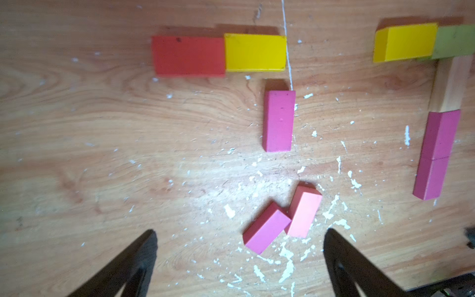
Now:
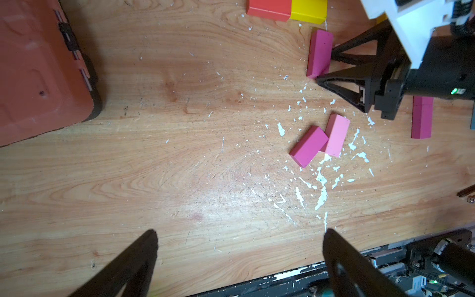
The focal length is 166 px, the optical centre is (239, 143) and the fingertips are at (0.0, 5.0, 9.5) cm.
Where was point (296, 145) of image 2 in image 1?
[251, 225]
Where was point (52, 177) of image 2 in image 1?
out of view
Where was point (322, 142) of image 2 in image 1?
[283, 224]
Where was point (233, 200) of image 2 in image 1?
[177, 287]
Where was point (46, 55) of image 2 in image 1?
out of view
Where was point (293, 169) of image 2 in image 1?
[249, 249]
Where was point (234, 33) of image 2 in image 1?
[147, 107]
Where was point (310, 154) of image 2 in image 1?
[268, 237]
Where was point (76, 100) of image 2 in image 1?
out of view
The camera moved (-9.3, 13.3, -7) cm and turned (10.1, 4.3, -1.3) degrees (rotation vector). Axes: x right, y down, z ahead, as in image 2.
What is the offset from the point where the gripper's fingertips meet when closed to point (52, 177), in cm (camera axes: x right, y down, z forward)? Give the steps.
Match in image 1: out of view, so can't triangulate
Depth ≈ 19.4 cm
Right of the camera ≈ -22.0 cm
Down from the camera ≈ 3.7 cm
Offset = (right, down, depth) − fingertips = (-22.0, 3.7, 19.4) − (0.0, 5.0, 9.5) = (-22.0, -1.3, 9.9) cm
If I closed now, would that point be between the fingertips? no
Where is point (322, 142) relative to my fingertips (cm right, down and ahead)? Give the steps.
Match in image 1: (283, 224)
Lens distortion: small
Corrected for the turn = (283, 224) rotated by (-10.1, -4.3, 1.3) degrees = (272, 263)
Shift in y = 263 − 142 = 121 px
Pixels from centre = 263 − 143 = 120 px
Depth = (focal length × move down − pixels from centre × move ahead) / shift = (166 × 13.3 − 120 × (-7)) / 121 = (2207.8 − (-840)) / 121 = 3047.8 / 121 = 25.2 cm
Right of the camera = (x − centre x) × depth / focal length = (322 − 239) × 25.2 / 166 = 12.6 cm
Down from the camera = (y − centre y) × depth / focal length = (142 − 143) × 25.2 / 166 = -0.2 cm
Offset = (right, down, depth) − fingertips = (12.6, -0.2, 25.2) − (0.0, 5.0, 9.5) = (12.6, -5.2, 15.7) cm
If I closed now, would that point be between the fingertips? no
